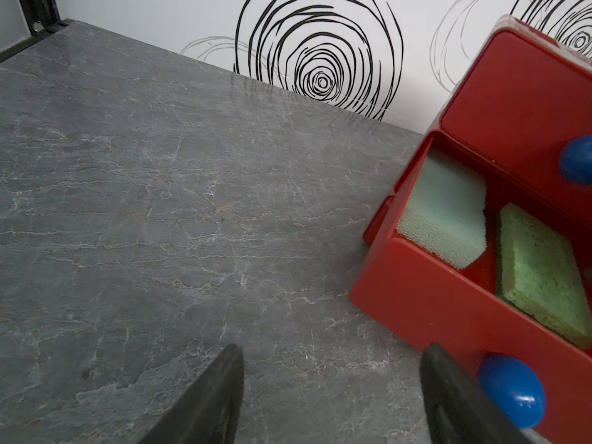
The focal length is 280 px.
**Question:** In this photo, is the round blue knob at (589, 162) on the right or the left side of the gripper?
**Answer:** Right

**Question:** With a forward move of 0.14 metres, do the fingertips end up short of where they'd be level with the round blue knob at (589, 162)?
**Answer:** No

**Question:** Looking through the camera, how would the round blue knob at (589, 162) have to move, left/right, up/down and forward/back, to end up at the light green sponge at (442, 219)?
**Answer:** 0.071 metres to the left, 0.038 metres down and 0.051 metres forward

